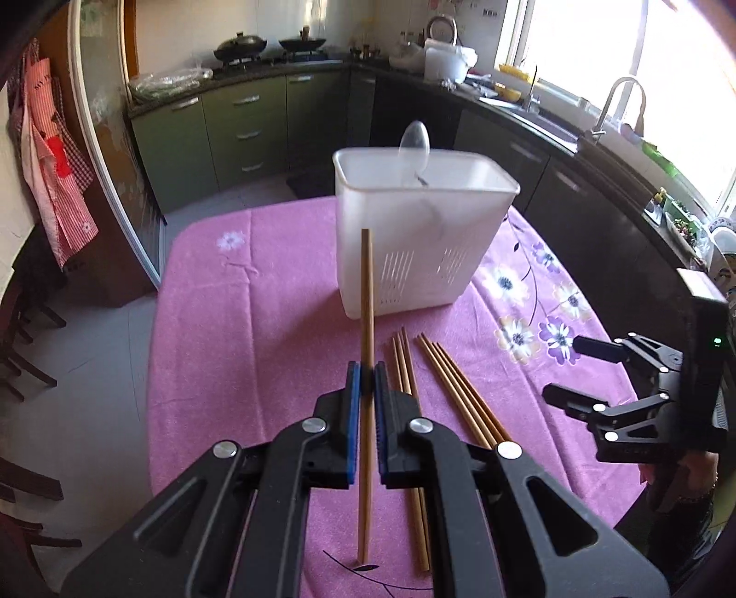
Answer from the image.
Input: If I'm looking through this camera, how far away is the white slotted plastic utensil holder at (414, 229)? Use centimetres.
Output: 20.2 centimetres.
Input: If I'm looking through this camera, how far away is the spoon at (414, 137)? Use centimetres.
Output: 20.4 centimetres.
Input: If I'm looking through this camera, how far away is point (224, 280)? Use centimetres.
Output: 31.2 centimetres.
